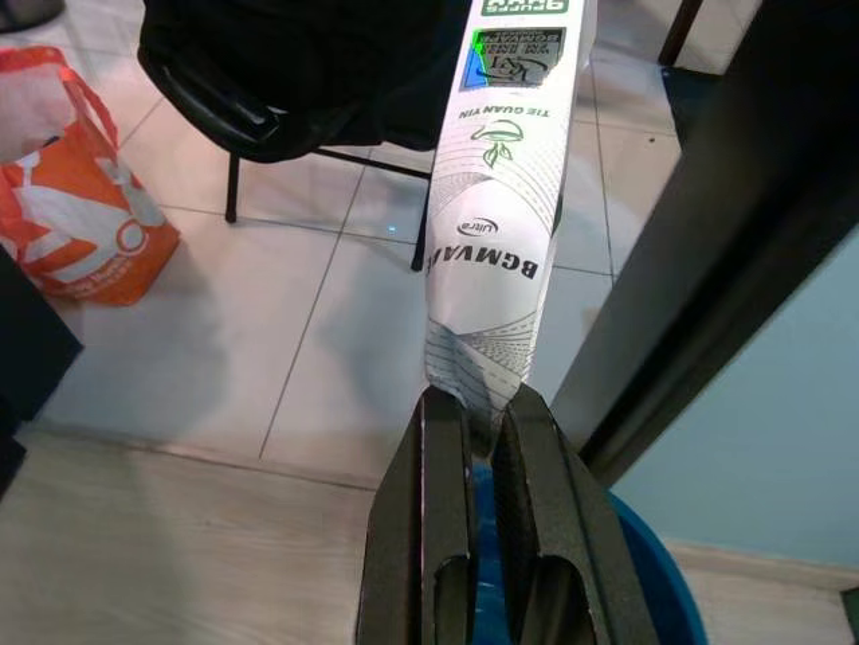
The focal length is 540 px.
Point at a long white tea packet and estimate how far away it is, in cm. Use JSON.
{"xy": [499, 217], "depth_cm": 9.4}
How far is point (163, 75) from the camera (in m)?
0.697
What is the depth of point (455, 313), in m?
0.090
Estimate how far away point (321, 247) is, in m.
1.102
